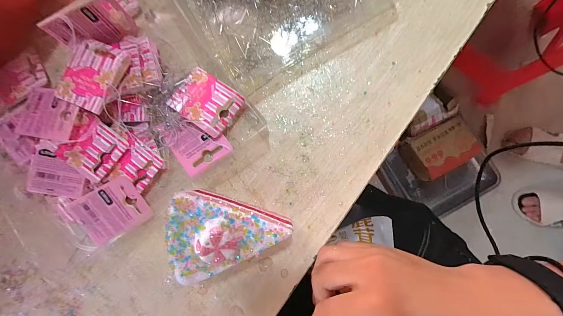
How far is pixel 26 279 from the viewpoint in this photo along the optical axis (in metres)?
0.234

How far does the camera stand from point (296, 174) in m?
0.223

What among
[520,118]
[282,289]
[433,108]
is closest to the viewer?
[282,289]

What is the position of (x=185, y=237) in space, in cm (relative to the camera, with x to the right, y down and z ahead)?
(-6.6, 5.5, 17.1)

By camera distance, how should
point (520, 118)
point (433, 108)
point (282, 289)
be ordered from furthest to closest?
point (520, 118), point (433, 108), point (282, 289)

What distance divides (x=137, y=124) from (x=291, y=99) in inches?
5.57

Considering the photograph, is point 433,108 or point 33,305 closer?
point 33,305

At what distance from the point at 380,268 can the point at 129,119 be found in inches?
9.37

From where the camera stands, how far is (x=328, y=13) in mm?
227

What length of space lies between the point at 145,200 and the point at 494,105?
108.8cm

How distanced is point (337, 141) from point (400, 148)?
0.751 metres

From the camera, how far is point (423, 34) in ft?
0.740

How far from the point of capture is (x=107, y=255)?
0.228 metres

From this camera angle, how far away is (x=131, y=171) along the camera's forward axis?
22.1 centimetres

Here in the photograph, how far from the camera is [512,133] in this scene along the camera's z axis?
2.829ft

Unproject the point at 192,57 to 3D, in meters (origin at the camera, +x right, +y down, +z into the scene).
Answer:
(-0.083, -0.094, 0.233)

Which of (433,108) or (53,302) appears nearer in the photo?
(53,302)

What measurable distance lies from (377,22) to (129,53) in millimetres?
223

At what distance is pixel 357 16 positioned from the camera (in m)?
0.229

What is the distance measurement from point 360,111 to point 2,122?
328 mm

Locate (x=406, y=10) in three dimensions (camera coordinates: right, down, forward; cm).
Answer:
(11.4, -13.5, 22.7)

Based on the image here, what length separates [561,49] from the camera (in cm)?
60.7

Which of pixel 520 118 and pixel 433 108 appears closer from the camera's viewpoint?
pixel 433 108
